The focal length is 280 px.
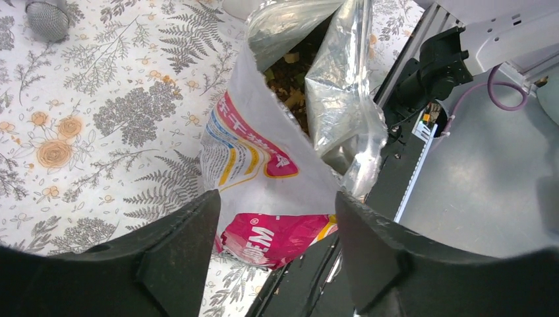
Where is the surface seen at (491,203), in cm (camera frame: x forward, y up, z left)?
(54.8, -8.1, -41.1)

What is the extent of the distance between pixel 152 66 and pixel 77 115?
0.13 m

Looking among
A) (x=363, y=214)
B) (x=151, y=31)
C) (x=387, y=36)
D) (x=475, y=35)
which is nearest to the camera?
(x=363, y=214)

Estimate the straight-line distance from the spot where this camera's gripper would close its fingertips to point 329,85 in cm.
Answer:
13.3

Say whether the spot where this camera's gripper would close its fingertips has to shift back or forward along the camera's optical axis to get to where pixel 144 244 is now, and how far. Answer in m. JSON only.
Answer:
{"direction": "back", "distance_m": 0.072}

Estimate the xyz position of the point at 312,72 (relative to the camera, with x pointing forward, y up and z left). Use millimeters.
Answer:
(246, 77, -28)

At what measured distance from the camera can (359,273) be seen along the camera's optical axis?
106 millimetres

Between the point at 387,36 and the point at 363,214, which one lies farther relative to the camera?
the point at 387,36

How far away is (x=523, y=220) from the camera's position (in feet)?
1.83

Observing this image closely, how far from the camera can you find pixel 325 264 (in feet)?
1.40

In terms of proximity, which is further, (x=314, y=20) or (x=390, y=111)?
(x=390, y=111)

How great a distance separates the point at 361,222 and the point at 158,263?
69 mm

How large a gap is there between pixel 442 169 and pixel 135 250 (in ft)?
1.92

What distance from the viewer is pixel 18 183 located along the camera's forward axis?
0.36 meters

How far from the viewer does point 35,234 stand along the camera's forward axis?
34.5cm

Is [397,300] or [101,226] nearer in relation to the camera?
[397,300]

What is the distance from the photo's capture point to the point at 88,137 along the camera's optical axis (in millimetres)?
393

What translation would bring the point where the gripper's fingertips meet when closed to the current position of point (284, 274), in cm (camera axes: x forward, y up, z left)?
(25.9, -14.4, -0.7)

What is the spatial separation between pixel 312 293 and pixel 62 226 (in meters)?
0.34

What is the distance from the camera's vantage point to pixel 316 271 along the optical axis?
1.380 feet

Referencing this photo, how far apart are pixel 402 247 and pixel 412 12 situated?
2.447 ft

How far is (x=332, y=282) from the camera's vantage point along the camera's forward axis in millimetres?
419

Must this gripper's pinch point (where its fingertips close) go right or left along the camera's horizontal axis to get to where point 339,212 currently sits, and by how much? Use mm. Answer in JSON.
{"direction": "right", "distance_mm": 31}

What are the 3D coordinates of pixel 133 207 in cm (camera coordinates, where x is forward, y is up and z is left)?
(38.3, -6.2, 20.0)

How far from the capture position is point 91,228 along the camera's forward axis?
362 millimetres

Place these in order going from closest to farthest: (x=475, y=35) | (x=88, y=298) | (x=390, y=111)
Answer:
1. (x=88, y=298)
2. (x=475, y=35)
3. (x=390, y=111)

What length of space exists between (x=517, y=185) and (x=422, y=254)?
27.01 inches
